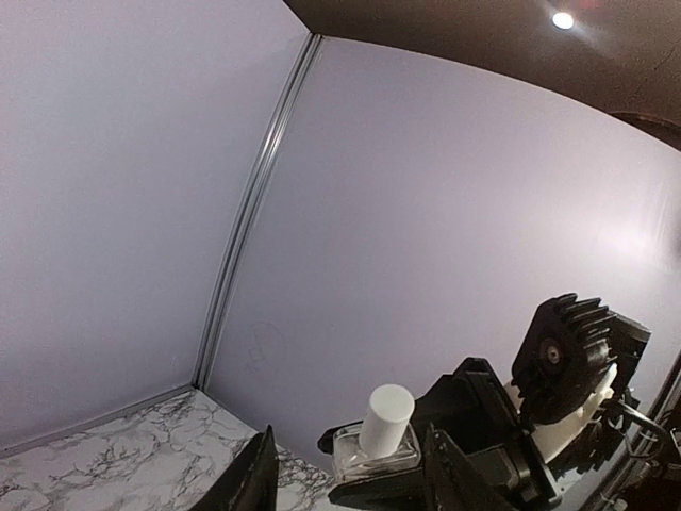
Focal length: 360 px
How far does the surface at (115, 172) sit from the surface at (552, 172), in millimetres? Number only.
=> 776
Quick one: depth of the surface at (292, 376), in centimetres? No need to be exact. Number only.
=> 79
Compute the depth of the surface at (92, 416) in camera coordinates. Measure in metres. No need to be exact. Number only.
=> 0.56
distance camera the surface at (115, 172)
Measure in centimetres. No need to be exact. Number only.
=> 49
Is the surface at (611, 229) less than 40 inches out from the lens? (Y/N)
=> Y
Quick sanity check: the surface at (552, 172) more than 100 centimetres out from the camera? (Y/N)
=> N
